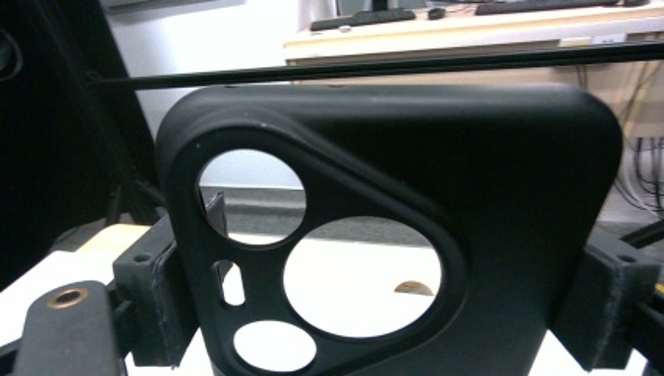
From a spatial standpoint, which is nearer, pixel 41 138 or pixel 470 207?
pixel 470 207

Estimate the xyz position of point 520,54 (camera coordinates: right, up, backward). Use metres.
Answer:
(0.480, 0.340, -0.850)

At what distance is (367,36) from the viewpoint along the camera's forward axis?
3.959 feet

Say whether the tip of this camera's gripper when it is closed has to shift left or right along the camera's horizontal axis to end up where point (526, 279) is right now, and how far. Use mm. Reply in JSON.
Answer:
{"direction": "right", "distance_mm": 32}

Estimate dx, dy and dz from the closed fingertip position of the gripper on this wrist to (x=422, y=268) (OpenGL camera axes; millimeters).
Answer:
(109, -94, -323)

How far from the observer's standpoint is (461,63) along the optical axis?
90.1 centimetres

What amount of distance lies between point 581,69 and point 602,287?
1342mm

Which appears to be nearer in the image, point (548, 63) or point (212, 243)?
point (212, 243)

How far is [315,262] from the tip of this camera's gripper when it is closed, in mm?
366

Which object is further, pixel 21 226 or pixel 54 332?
pixel 21 226

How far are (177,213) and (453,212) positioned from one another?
52 mm

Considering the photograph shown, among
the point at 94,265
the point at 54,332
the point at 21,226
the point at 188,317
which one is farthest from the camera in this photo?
the point at 21,226

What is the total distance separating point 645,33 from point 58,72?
6.257 feet

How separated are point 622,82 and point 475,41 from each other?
0.50 m

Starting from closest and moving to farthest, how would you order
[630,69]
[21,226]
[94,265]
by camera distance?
[94,265], [630,69], [21,226]

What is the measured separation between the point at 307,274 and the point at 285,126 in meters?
0.40

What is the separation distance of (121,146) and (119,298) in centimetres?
156.4

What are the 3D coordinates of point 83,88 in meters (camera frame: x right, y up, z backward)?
(-0.900, 0.366, -1.229)

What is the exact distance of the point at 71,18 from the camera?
115.7cm

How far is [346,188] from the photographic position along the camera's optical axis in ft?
0.20

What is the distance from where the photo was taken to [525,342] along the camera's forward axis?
0.256 ft

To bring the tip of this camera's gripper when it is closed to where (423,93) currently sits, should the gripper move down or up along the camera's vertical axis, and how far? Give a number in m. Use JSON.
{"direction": "up", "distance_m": 0.025}

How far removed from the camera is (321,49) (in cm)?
124.2

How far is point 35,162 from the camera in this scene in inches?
48.21

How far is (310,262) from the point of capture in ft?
1.53

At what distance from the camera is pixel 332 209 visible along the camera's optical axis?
6.2 cm

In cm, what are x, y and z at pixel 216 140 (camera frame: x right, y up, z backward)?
(-1.9, 0.8, -5.7)
